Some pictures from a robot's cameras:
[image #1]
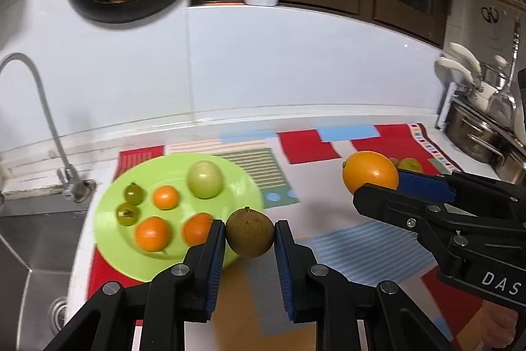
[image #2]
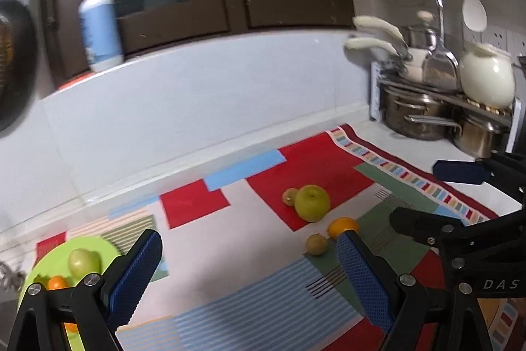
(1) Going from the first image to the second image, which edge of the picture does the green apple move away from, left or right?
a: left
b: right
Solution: a: left
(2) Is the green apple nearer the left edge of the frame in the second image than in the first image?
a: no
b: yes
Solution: a: no
